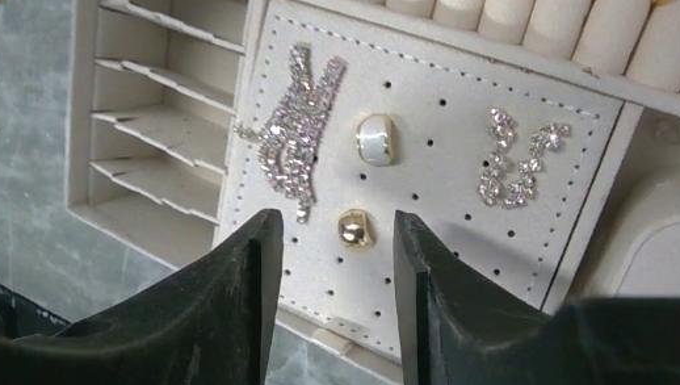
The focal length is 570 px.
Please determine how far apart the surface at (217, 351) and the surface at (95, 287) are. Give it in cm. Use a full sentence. Taking depth into account, the surface at (217, 351) and the surface at (95, 287) are 30.9 cm apart.
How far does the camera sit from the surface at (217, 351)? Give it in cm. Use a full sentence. The camera is separated from the surface at (217, 351) by 9.1 cm.
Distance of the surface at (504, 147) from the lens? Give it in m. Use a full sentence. In this image, the depth of the surface at (504, 147) is roughly 0.148 m.
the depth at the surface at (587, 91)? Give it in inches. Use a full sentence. The estimated depth of the surface at (587, 91) from the camera is 5.4 in.
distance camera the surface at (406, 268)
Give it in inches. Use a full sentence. From the viewpoint of this photo, the surface at (406, 268) is 4.6 in away.
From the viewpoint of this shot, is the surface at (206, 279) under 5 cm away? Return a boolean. False
